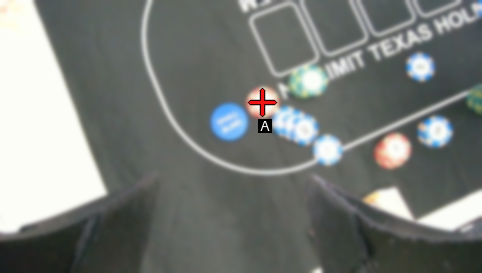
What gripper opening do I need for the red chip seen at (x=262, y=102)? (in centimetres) The span of the red chip seen at (x=262, y=102) from edge to edge is 4.3 cm.
